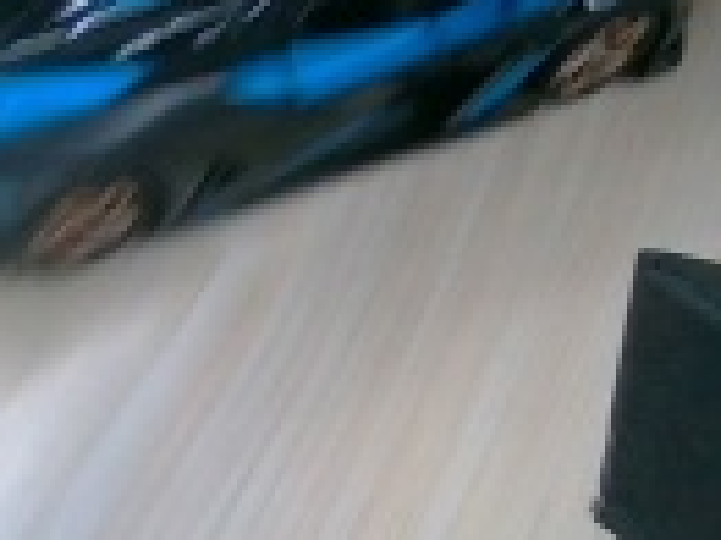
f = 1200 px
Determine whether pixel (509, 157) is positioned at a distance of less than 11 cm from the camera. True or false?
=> False.
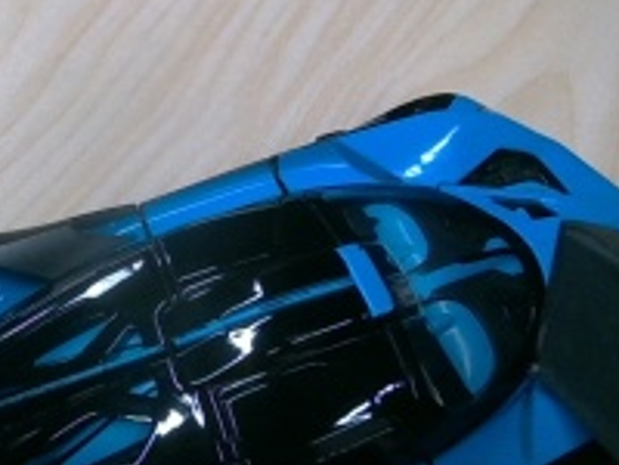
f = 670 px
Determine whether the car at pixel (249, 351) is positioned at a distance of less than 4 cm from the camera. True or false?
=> False.
